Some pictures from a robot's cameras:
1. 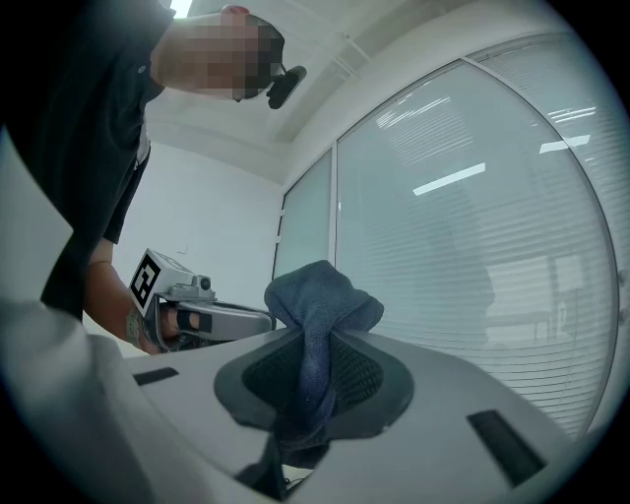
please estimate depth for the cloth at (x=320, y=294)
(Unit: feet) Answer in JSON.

{"value_ft": 0.4}

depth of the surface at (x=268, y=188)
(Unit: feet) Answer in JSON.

{"value_ft": 5.4}

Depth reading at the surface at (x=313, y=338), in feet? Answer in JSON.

{"value_ft": 0.3}

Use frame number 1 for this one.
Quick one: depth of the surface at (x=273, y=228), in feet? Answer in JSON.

{"value_ft": 5.2}

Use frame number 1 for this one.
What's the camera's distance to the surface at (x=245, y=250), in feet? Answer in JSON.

{"value_ft": 4.5}

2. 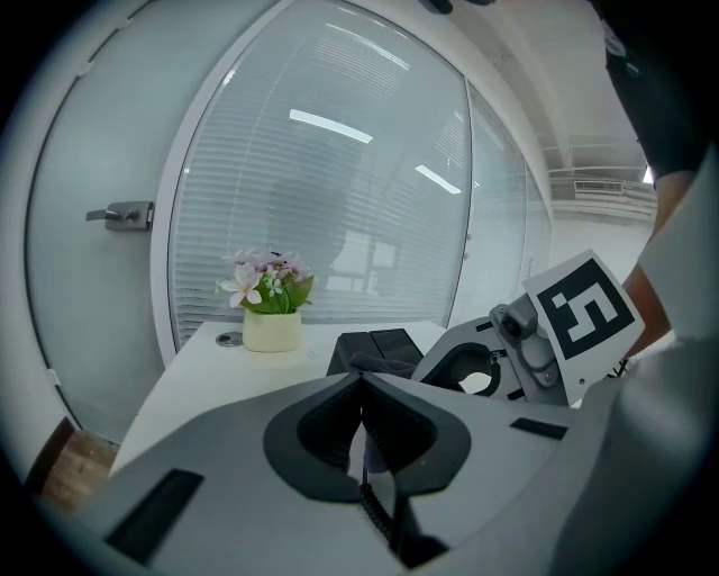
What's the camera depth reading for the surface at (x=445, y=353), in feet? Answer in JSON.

{"value_ft": 0.5}

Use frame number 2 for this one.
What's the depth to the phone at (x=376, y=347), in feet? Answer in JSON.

{"value_ft": 0.7}

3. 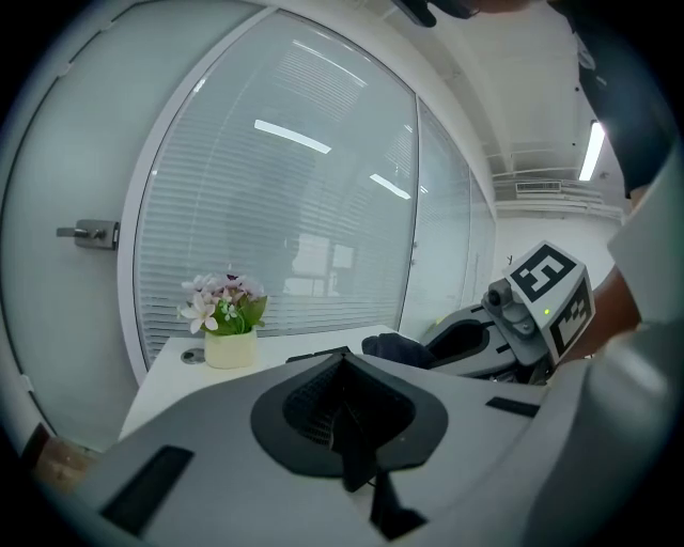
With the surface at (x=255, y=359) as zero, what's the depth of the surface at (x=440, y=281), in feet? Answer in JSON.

{"value_ft": 2.3}

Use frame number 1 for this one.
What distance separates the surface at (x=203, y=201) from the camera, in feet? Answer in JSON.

{"value_ft": 4.0}

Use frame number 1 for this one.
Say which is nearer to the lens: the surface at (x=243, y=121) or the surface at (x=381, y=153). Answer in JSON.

{"value": "surface at (x=381, y=153)"}

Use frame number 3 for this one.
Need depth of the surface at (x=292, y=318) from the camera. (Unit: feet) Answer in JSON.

{"value_ft": 1.7}

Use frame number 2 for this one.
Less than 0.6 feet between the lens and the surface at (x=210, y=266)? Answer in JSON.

{"value": false}

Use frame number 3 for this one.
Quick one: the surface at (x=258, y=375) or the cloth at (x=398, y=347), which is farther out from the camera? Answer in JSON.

{"value": "cloth at (x=398, y=347)"}

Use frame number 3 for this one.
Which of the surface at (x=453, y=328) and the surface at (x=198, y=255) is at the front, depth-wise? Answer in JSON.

{"value": "surface at (x=453, y=328)"}

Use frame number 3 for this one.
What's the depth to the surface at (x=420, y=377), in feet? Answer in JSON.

{"value_ft": 0.2}

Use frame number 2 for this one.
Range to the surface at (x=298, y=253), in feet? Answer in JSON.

{"value_ft": 1.4}

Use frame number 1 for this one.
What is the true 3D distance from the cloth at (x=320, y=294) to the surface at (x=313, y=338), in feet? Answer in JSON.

{"value_ft": 0.1}

